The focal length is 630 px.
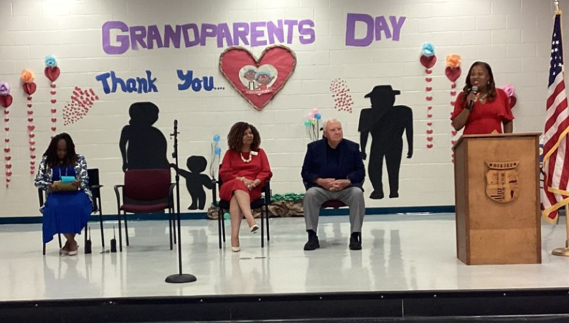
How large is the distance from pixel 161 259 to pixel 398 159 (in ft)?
12.3

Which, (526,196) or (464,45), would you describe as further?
(464,45)

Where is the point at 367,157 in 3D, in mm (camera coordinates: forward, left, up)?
(7691, -1009, 52)

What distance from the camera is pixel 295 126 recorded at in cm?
768

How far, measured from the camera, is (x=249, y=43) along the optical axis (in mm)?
7672

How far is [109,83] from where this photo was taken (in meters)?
7.71

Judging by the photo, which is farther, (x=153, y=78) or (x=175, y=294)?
(x=153, y=78)

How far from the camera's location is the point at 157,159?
304 inches

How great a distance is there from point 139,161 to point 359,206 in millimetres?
3530

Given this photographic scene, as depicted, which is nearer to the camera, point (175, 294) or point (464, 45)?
point (175, 294)

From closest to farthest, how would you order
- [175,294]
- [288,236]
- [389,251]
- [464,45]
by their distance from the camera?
[175,294], [389,251], [288,236], [464,45]

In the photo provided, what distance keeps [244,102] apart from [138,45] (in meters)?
1.46

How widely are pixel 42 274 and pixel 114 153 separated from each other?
3.51 metres

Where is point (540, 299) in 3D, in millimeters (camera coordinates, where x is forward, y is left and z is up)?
(3391, -1377, -744)

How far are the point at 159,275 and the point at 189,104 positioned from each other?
12.6 feet

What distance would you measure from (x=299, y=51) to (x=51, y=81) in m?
3.05

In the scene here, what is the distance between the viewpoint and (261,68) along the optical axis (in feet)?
25.1

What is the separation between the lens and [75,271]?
4445 millimetres

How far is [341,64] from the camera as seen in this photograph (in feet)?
25.1

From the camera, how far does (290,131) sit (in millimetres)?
7699

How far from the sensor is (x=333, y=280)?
3.84 m

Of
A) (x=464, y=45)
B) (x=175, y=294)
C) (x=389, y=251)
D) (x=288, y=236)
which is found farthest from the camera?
(x=464, y=45)

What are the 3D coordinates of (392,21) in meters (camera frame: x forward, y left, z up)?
(7.60, -1.30, 1.68)
